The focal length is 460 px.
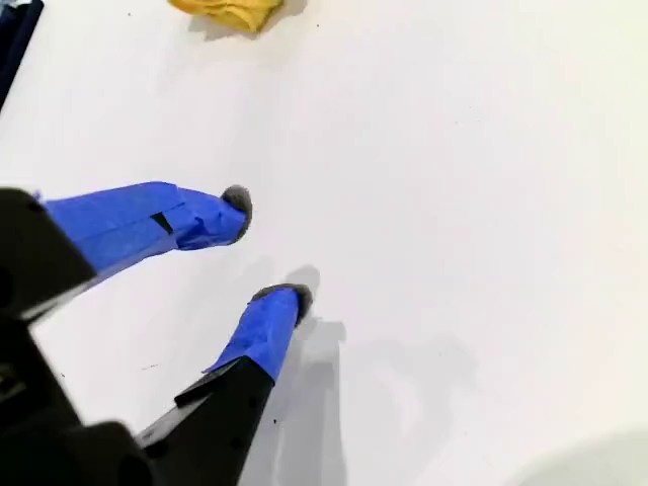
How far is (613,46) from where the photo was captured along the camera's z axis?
0.132 metres

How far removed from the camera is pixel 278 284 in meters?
0.189

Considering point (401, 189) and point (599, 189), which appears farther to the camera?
point (401, 189)

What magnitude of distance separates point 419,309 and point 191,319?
4.69 inches

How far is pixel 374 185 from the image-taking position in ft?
0.570

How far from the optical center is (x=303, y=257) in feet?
0.608

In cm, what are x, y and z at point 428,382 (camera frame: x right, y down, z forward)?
(3.0, 4.2, 13.7)

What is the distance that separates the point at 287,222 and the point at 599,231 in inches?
4.69

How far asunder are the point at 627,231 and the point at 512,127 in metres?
0.047

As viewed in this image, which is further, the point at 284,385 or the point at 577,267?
the point at 284,385

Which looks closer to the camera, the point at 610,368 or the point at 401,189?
the point at 610,368

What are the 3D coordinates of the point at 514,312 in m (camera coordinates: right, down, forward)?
(0.052, 0.019, 0.128)

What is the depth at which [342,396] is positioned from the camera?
0.507 ft

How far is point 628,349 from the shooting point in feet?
0.358

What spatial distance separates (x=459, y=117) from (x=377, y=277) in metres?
0.062

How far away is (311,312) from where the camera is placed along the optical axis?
0.571 ft

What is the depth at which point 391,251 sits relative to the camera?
0.160 meters

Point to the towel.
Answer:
(228, 11)
